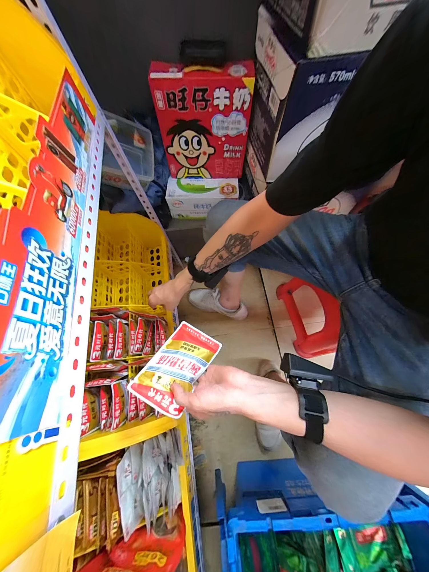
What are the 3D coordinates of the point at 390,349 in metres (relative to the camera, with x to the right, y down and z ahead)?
(0.315, 0.114, 0.338)

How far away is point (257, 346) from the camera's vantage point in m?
0.84

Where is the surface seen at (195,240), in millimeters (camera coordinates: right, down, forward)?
(-99, -234, 974)

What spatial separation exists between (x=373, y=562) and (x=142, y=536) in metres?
0.49

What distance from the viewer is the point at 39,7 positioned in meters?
0.29

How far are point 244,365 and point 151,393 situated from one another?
1.923 feet

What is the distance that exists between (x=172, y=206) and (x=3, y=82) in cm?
45.8

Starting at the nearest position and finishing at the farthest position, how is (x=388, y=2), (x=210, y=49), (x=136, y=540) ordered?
(x=388, y=2), (x=136, y=540), (x=210, y=49)

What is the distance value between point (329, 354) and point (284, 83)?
84.8 centimetres

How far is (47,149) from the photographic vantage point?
22.9 centimetres

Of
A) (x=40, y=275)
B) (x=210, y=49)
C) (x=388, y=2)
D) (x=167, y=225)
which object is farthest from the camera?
(x=167, y=225)

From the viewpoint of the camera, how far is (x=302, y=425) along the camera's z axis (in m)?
0.24

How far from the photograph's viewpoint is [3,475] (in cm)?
12.7

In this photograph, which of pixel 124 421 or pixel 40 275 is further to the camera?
pixel 124 421

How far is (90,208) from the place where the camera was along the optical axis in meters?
0.29

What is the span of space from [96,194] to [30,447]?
1.074 feet

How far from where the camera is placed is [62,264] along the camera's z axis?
8.46 inches

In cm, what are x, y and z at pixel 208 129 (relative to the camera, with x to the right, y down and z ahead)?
(-1.9, -47.6, 57.6)

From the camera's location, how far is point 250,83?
476 millimetres

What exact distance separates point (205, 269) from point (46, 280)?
0.901 ft

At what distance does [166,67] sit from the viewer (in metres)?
0.48

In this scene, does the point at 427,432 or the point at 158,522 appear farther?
the point at 158,522

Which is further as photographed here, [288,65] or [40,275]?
[288,65]
